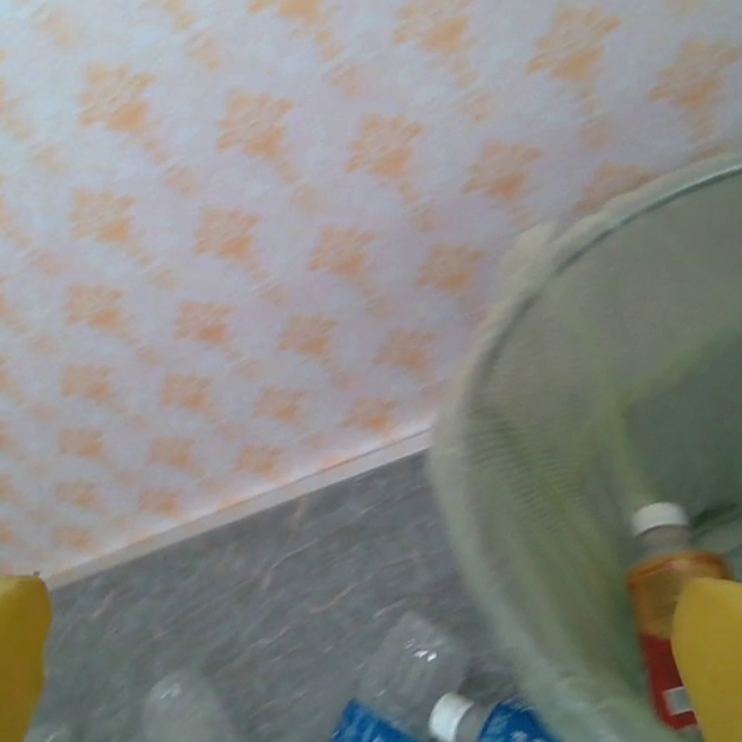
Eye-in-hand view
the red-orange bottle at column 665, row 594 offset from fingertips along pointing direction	18.9 cm
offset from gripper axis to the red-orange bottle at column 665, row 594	17.1 cm right; 19.1 cm down
